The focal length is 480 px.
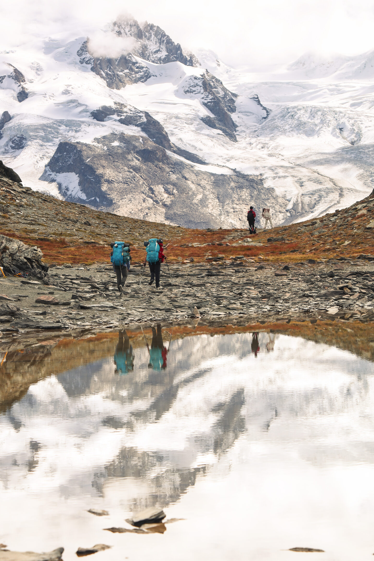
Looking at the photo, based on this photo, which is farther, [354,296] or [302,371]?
[354,296]

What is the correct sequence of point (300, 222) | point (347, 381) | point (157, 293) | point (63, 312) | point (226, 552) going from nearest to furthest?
point (226, 552) < point (347, 381) < point (63, 312) < point (157, 293) < point (300, 222)

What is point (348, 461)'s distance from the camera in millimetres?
5070

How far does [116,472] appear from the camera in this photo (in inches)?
195

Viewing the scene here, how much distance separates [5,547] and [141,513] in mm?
1097

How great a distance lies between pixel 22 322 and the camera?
614 inches

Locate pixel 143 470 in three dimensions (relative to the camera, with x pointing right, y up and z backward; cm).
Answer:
(-45, -197, -498)

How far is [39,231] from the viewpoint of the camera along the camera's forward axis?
186 ft

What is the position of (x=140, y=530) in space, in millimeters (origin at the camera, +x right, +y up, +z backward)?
(-380, -2053, -3934)

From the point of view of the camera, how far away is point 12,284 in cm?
2031

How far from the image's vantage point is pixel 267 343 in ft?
39.3

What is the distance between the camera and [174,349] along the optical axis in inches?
459

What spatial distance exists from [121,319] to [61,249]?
101ft

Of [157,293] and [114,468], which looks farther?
[157,293]

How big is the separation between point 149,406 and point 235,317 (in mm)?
10503

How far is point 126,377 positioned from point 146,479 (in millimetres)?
4139

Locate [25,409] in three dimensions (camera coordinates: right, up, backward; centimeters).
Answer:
(-238, -189, -709)

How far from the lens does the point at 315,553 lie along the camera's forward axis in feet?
11.9

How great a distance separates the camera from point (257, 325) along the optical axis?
49.9ft

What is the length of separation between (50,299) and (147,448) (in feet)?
45.6

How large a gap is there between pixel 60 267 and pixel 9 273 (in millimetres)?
9492

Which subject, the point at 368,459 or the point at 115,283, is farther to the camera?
the point at 115,283

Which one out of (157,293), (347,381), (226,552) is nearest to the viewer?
(226,552)
